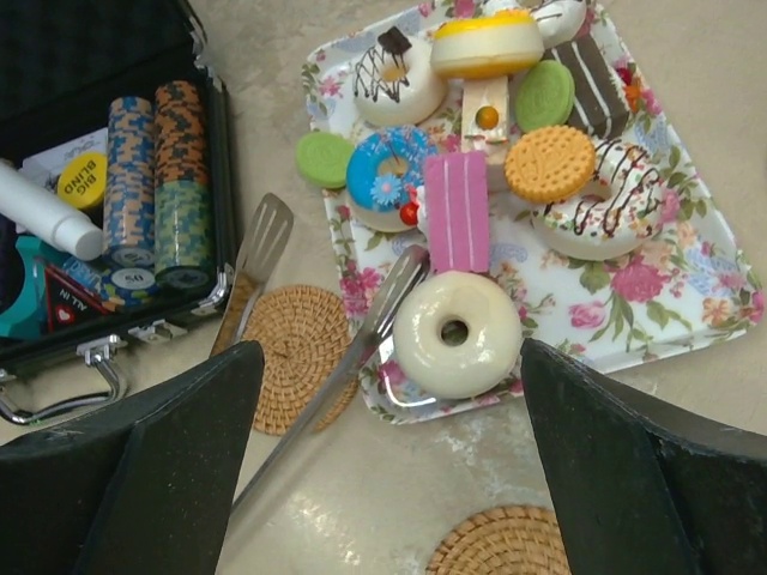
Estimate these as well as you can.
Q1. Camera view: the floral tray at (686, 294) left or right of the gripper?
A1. right

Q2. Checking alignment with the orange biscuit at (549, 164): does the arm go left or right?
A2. right

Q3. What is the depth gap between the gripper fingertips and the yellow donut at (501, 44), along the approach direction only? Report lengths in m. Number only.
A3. 0.191

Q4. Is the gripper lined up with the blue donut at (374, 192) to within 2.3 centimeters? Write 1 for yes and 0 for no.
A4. 0

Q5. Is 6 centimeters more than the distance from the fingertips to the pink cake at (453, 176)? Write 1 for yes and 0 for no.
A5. 0

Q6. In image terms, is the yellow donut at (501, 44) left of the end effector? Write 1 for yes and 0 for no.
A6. 0

